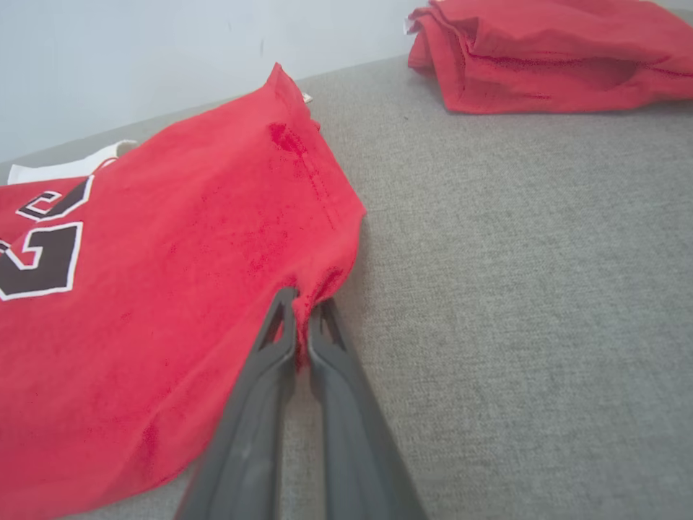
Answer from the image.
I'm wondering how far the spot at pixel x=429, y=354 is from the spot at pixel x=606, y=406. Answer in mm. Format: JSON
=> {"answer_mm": 52}
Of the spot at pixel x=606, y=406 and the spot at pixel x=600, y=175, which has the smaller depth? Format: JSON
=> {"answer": "spot at pixel x=606, y=406"}
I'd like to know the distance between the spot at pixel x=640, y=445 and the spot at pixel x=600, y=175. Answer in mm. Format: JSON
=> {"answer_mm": 116}
